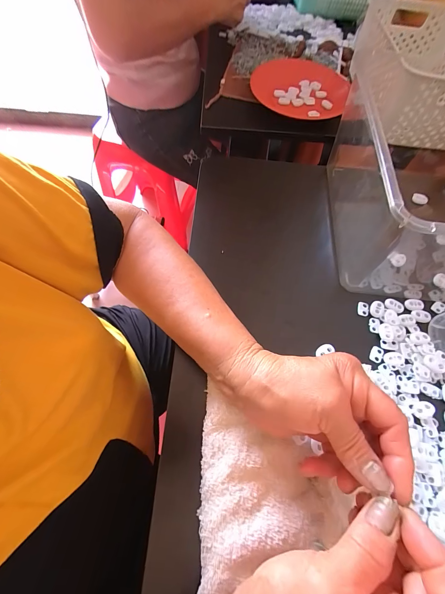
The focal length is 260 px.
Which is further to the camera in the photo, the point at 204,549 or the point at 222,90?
the point at 222,90

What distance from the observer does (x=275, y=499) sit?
221 mm

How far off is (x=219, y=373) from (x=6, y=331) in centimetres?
15.5

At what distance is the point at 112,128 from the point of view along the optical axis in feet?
2.556

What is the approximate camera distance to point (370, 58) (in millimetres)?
343

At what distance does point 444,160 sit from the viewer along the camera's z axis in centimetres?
50.8

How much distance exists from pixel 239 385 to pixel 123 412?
16.0 cm

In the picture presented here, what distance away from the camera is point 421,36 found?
572 millimetres

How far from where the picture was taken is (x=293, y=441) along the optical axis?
237 mm

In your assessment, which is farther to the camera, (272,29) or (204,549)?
(272,29)

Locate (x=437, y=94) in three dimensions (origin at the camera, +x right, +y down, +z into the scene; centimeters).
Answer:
(33.0, -31.0, 40.0)

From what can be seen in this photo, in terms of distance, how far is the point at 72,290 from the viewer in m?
0.256

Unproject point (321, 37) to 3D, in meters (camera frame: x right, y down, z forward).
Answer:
(0.257, -0.673, 0.680)

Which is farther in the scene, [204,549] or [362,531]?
[204,549]

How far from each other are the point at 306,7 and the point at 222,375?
1.208m

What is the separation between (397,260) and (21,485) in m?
0.441

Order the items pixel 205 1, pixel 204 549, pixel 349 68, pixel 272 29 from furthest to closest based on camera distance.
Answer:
pixel 272 29 → pixel 349 68 → pixel 205 1 → pixel 204 549

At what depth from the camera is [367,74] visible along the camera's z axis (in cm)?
36.4

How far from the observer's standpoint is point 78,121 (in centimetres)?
120.1

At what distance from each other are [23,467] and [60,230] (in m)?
0.174

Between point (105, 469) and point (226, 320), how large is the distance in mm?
249

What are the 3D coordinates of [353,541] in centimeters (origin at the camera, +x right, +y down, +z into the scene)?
(7.6, 14.1, 15.1)

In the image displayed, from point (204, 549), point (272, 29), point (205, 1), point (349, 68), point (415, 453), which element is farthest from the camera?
point (272, 29)
